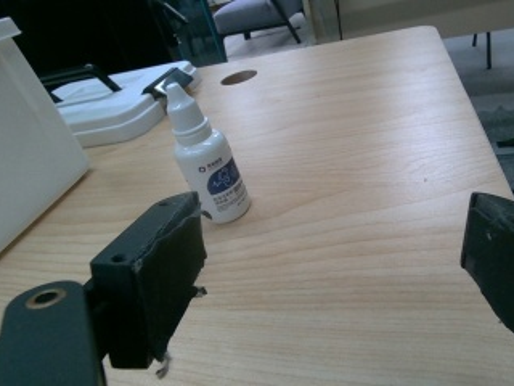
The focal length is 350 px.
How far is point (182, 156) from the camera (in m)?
0.188
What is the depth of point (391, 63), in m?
0.368
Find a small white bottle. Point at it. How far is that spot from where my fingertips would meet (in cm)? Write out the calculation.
Where the fingertips would meet: pixel (332, 213), depth: about 11.2 cm
Small white bottle: pixel (204, 158), depth: about 18.7 cm
Forward = object depth - fingertip depth = 18.7 - 11.2 = 7.5 cm
Right of the fingertips: about -6.2 cm
Down from the fingertips: about -2.5 cm
Total distance = sqrt(forward^2 + right^2 + down^2) = sqrt(7.5^2 + (-6.2)^2 + (-2.5)^2) = 10.0 cm
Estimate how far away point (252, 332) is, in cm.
14.8
